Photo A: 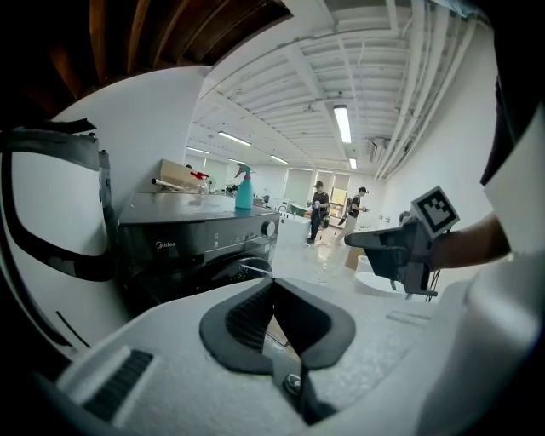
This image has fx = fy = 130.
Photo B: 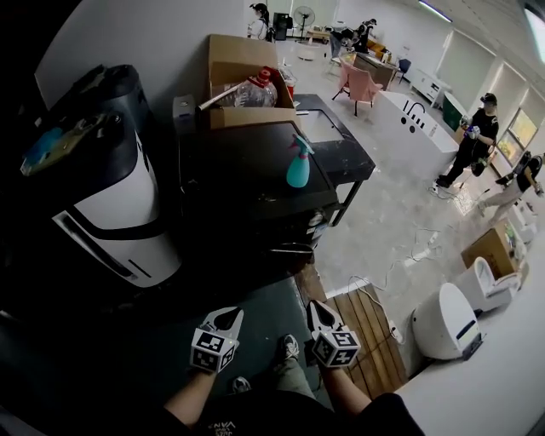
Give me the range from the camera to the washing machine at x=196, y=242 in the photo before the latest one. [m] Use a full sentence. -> The depth at the washing machine at x=196, y=242 in the photo before the latest one is 0.31 meters.
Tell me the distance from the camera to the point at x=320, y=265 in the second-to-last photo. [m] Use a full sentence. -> The z-distance from the camera to the point at x=320, y=265 in the second-to-last photo is 2.26 meters.
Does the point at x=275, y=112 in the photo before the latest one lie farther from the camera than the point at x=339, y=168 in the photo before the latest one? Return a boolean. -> False
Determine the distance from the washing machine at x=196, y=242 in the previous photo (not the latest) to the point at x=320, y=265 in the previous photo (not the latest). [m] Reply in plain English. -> Straight-line distance, the washing machine at x=196, y=242 in the previous photo (not the latest) to the point at x=320, y=265 in the previous photo (not the latest): 2.42 meters.
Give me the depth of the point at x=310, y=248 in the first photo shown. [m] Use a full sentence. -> The camera is separated from the point at x=310, y=248 in the first photo shown by 3.00 meters.
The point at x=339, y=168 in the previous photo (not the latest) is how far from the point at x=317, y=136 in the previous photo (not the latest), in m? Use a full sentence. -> The straight-line distance between the point at x=317, y=136 in the previous photo (not the latest) and the point at x=339, y=168 in the previous photo (not the latest) is 2.04 meters.
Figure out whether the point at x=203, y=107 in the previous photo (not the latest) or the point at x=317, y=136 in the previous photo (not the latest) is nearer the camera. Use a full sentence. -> Out of the point at x=317, y=136 in the previous photo (not the latest) and the point at x=203, y=107 in the previous photo (not the latest), closest to the camera is the point at x=203, y=107 in the previous photo (not the latest).
